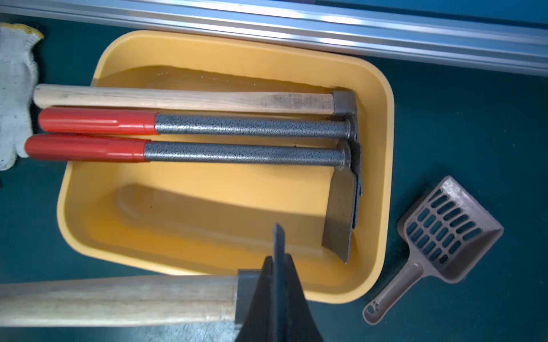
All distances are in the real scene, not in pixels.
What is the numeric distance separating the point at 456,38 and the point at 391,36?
0.07 meters

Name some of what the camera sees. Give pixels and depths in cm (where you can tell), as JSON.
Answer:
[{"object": "storage box", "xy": [382, 166], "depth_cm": 20.2}, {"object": "counter", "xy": [474, 132], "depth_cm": 27.1}, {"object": "small hoe", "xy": [118, 299]}, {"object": "brown slotted scoop", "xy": [451, 230], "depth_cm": 24.9}, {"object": "glove", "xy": [11, 88]}]

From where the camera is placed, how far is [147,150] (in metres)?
0.20

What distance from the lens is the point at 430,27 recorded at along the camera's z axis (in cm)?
20.9

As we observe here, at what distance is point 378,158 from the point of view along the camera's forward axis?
21.1cm

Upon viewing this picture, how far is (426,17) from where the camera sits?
0.21m

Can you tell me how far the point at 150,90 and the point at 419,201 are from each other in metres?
0.35

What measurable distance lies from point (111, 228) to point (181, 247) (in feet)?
0.29

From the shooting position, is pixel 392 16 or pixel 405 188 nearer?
pixel 392 16

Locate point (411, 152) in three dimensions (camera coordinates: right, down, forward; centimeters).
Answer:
(19.6, -1.7, 27.1)

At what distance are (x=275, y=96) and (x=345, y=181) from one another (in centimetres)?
12.4

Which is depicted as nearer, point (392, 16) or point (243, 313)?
point (243, 313)

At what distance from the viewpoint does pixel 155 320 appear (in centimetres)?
11.6

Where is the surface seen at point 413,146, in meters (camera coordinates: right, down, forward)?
(0.200, -0.025, 0.272)

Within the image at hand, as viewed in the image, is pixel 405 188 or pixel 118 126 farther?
pixel 405 188

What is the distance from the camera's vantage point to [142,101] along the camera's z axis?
209 millimetres

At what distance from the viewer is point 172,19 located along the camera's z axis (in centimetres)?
22.5

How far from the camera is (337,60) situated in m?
0.21
